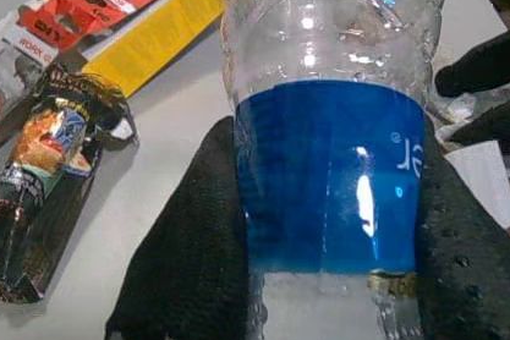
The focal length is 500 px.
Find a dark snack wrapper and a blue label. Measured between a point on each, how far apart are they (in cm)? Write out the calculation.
Dark snack wrapper: pixel (6, 255), depth: about 19.4 cm
Blue label: pixel (329, 151), depth: about 6.2 cm
Offset across the image: about 12.0 cm
Depth offset = 19.4 - 6.2 = 13.2 cm
Total distance = sqrt(offset across the image^2 + depth offset^2) = sqrt(12.0^2 + 13.2^2) = 17.8 cm
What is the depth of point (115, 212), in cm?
23.6
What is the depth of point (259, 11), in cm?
8.1
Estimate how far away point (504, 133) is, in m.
0.221
